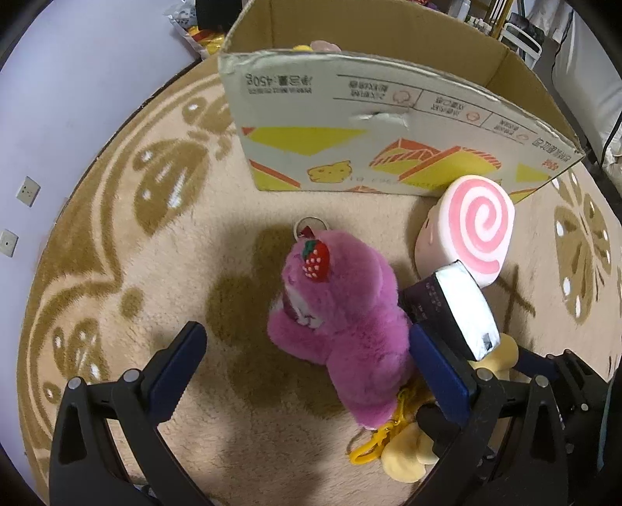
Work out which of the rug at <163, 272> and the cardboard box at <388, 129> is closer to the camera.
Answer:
the cardboard box
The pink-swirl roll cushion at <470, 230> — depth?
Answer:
11 centimetres
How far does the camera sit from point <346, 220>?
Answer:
16 centimetres
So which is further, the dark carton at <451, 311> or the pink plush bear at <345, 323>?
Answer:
the pink plush bear
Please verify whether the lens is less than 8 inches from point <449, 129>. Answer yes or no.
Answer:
yes
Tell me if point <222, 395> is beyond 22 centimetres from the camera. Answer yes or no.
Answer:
no
